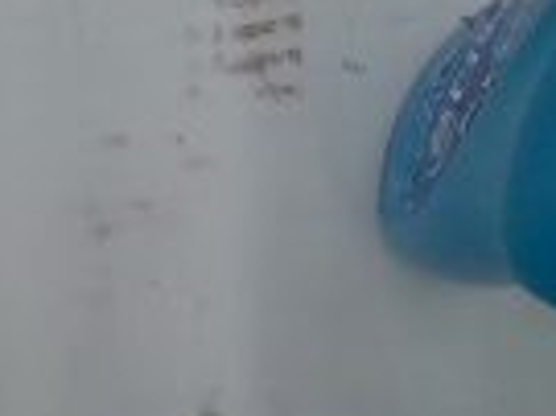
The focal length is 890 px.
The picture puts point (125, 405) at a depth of 318 mm.
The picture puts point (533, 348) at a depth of 330 mm.
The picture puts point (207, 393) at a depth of 320 mm.
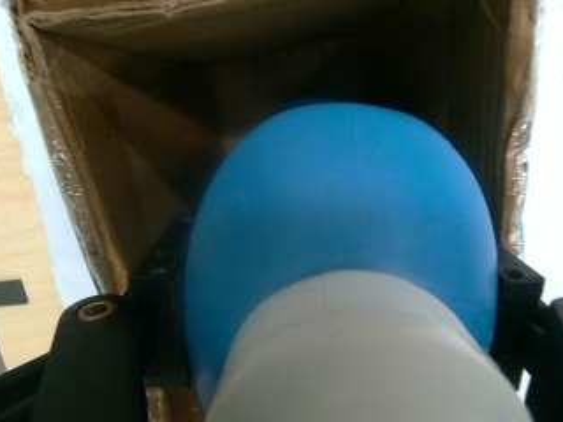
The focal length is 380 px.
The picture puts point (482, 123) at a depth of 87 mm.
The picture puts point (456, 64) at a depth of 98 mm.
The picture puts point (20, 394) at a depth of 65 mm.
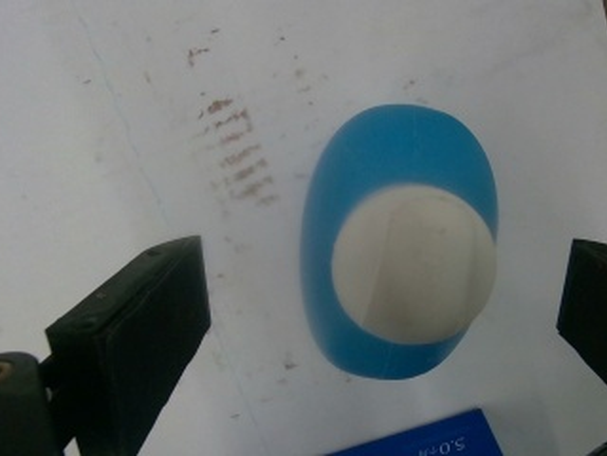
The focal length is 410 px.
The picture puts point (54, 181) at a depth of 291 mm.
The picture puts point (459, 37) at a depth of 248 mm.
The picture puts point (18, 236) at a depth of 301 mm.
